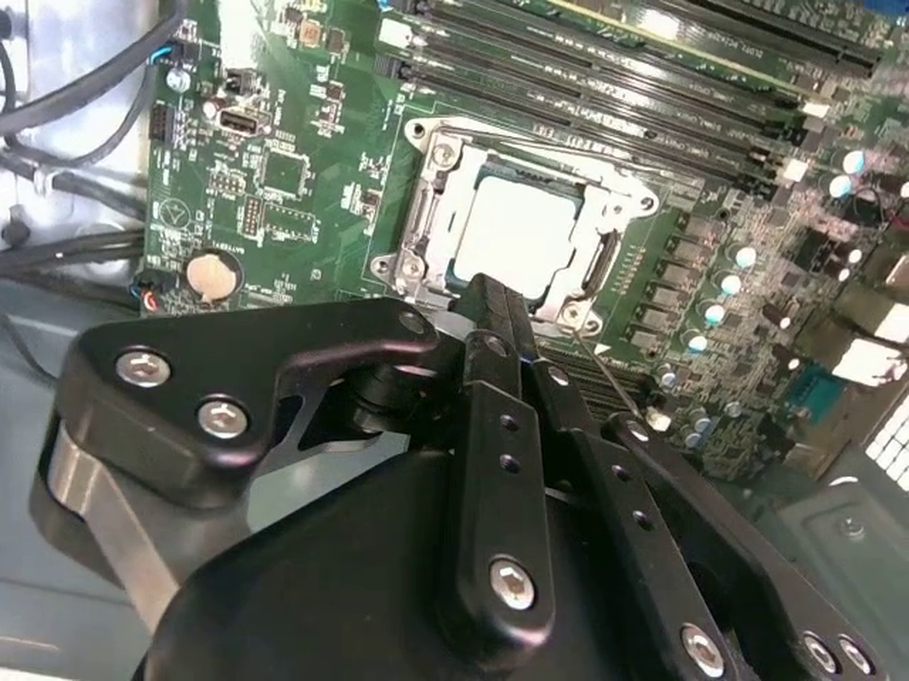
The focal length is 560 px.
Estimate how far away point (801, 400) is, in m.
0.261
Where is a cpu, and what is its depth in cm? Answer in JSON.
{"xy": [519, 234], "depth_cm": 22.3}
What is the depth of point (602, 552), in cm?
8.0
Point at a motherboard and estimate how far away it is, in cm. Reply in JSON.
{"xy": [284, 170], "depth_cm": 22.0}
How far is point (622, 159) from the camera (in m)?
0.217
